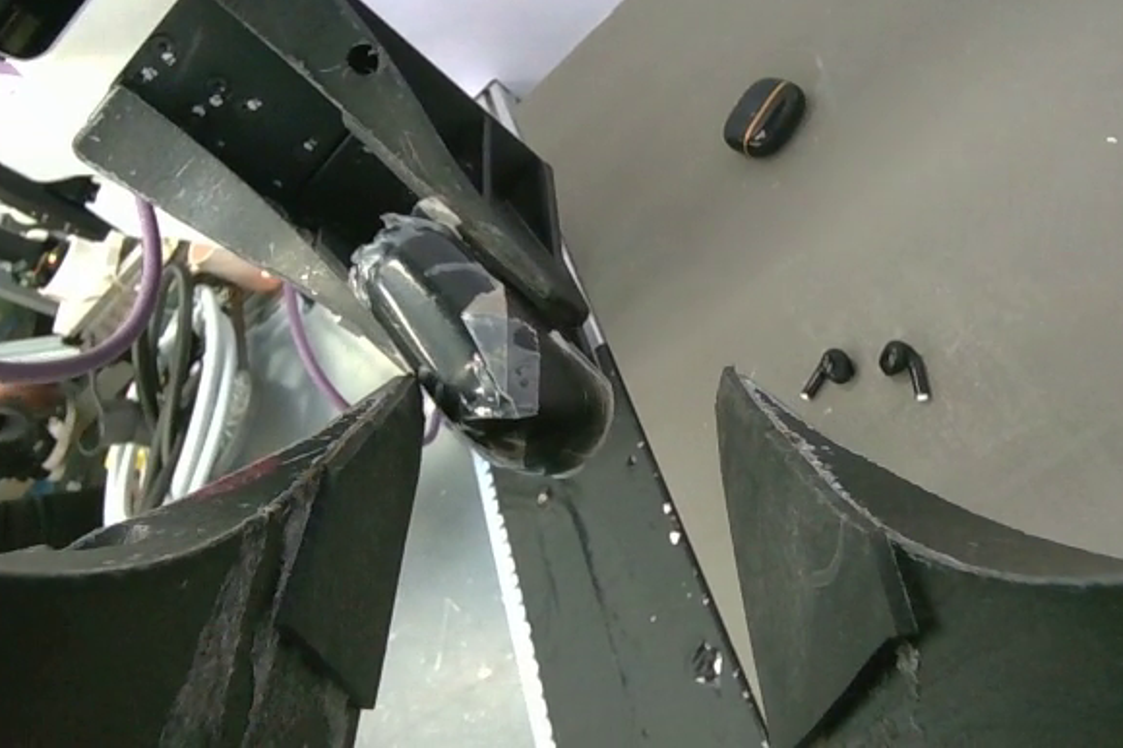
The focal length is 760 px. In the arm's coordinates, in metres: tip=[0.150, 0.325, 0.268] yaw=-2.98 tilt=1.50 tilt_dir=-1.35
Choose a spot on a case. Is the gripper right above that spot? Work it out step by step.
Case: pixel (765, 119)
Going straight down, the gripper lands at: (571, 392)
Error right in the picture: about -0.029 m (measured in the arm's xy plane; from this camera angle, the point appears right of the landing spot)
Error up in the picture: about 0.288 m
Picture right, in the arm's axes = (cos(yaw), sin(yaw)) = (cos(-2.98), sin(-2.98)) = (-0.987, -0.161)
Picture up, in the arm's axes = (-sin(yaw), cos(yaw)) = (0.161, -0.987)
Move = error right * picture right + error up * picture up = -0.029 * (-0.987, -0.161) + 0.288 * (0.161, -0.987) = (0.075, -0.280) m
Goal = tip + move = (0.150, 0.325) + (0.075, -0.280) = (0.225, 0.045) m
Distance to move = sqrt(0.075^2 + (-0.280)^2) = 0.290 m
Lined up (within 0.02 m)? 0.290 >= 0.02, so no
